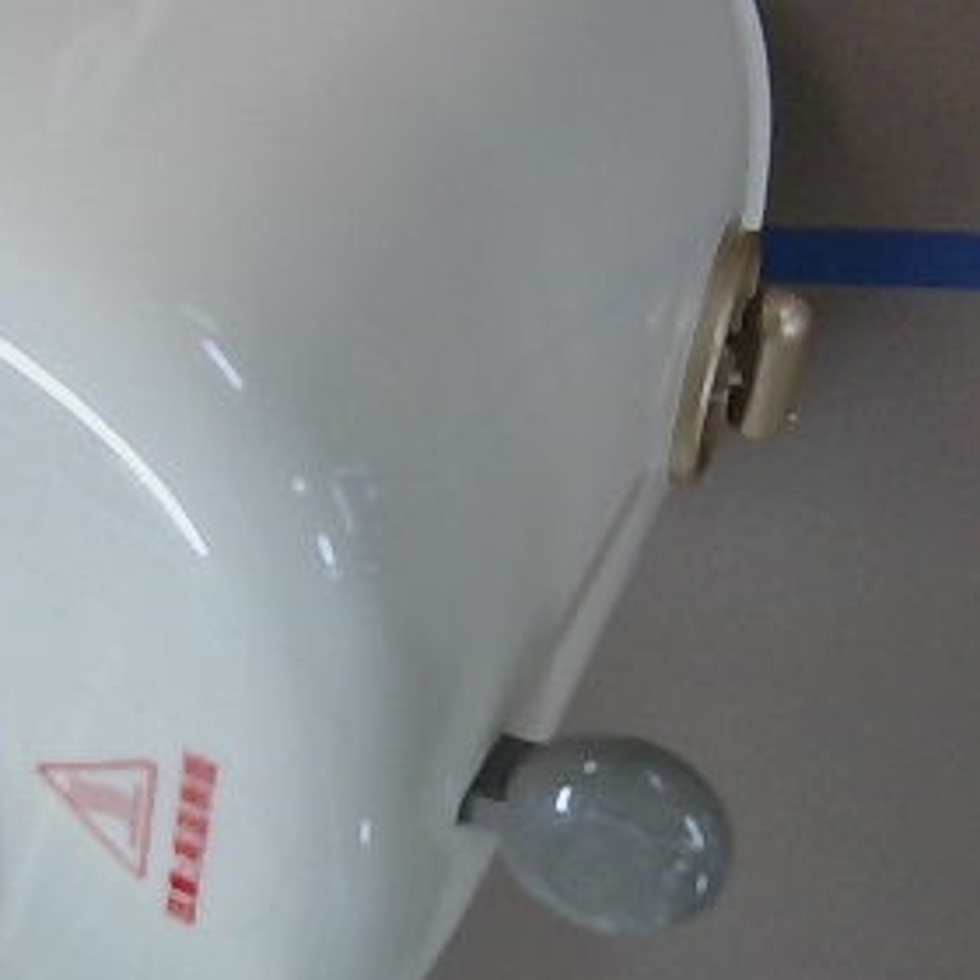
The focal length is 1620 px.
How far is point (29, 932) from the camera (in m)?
0.179
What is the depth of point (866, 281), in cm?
27.2
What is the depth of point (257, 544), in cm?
14.1
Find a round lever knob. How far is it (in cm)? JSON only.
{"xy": [614, 831], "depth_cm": 16.1}
